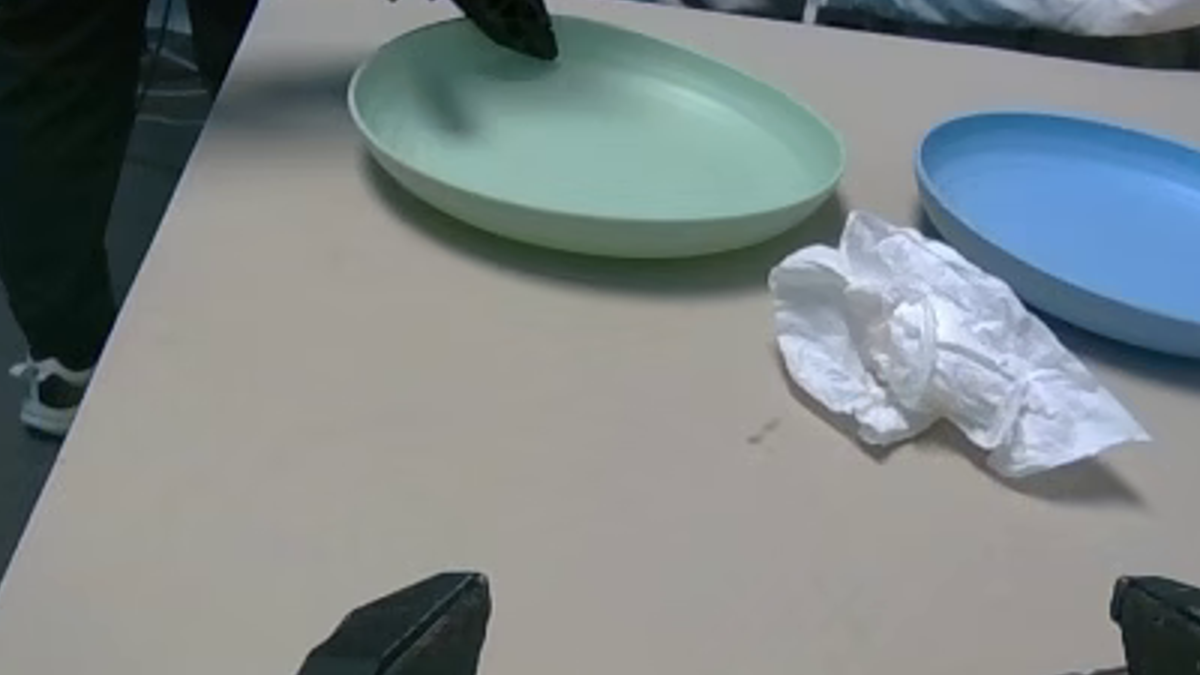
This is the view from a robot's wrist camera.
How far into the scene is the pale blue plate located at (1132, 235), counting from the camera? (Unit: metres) 0.500m
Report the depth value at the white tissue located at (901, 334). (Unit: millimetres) 347mm
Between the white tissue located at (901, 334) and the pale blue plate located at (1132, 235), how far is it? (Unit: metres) 0.210m
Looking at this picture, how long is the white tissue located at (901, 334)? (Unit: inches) 3.7in
